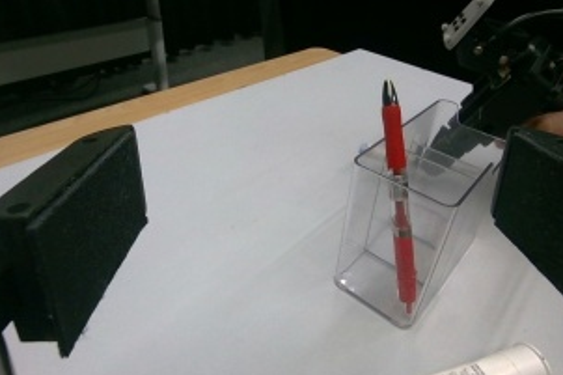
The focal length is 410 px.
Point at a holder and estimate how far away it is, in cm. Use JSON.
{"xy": [452, 176], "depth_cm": 27.1}
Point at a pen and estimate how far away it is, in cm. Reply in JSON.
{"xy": [392, 111], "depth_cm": 24.4}
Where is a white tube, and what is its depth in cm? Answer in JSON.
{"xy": [515, 366], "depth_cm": 21.5}
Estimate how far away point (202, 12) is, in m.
2.459
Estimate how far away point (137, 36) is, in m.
1.861
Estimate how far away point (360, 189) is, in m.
0.232
